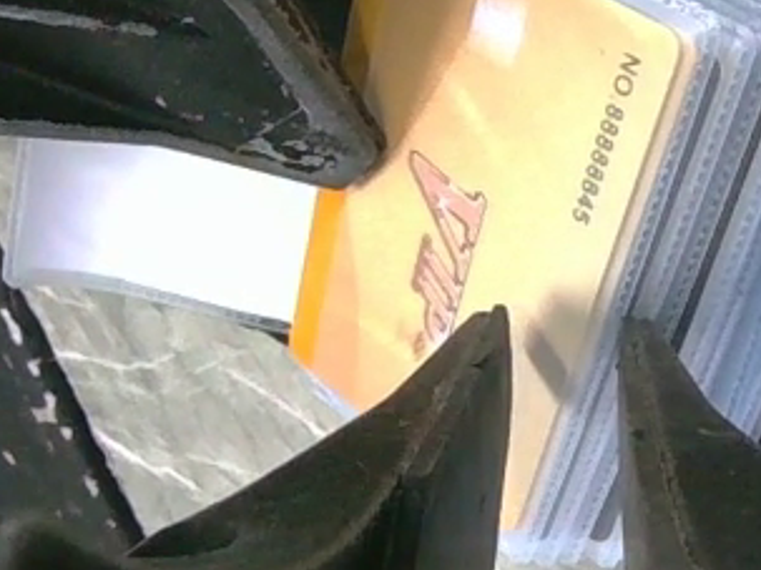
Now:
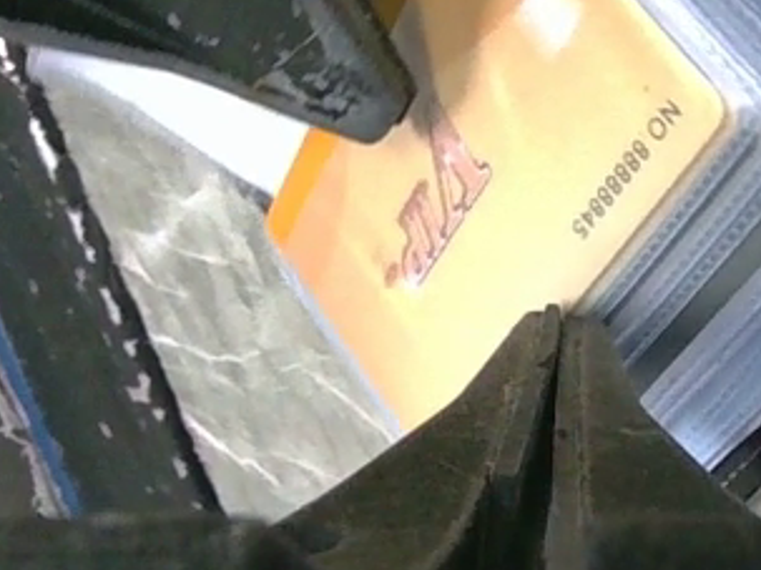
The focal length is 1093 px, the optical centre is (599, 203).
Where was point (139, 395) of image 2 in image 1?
[45, 416]
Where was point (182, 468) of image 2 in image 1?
[93, 486]
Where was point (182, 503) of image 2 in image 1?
[94, 523]
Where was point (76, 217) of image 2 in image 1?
out of view
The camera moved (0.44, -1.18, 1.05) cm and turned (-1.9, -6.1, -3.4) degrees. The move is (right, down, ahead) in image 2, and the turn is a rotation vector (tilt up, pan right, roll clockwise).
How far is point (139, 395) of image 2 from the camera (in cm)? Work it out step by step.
In image 1: (45, 416)
Lens distortion: small
With the camera's turn undone = (45, 416) rotated by (1.9, 6.1, 3.4) degrees = (177, 342)
Disparity in y = 342 - 395 = -53 px
Pixels from centre = 342 - 203 = 139 px
Depth = (focal length * move down - pixels from centre * move ahead) / disparity = (1093 * (-1.18) - 139 * 1.05) / (-53) = (-1289.74 - 145.95) / (-53) = -1435.69 / (-53) = 27.1 cm
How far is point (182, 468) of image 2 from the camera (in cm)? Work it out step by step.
In image 1: (93, 486)
Lens distortion: small
With the camera's turn undone = (93, 486) rotated by (1.9, 6.1, 3.4) degrees = (217, 411)
Disparity in y = 411 - 468 = -57 px
Pixels from centre = 411 - 203 = 208 px
Depth = (focal length * move down - pixels from centre * move ahead) / disparity = (1093 * (-1.18) - 208 * 1.05) / (-57) = (-1289.74 - 218.4) / (-57) = -1508.14 / (-57) = 26.5 cm
